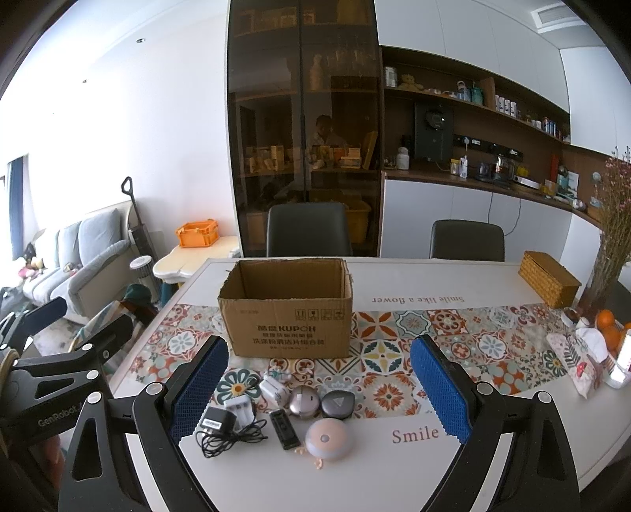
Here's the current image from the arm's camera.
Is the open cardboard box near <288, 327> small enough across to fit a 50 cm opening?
Yes

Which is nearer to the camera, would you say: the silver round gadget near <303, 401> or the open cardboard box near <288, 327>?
silver round gadget

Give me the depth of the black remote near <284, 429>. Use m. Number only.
0.310

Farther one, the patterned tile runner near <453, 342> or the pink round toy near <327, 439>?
patterned tile runner

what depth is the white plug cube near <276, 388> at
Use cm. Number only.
35.6

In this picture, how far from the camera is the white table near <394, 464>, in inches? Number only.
10.3

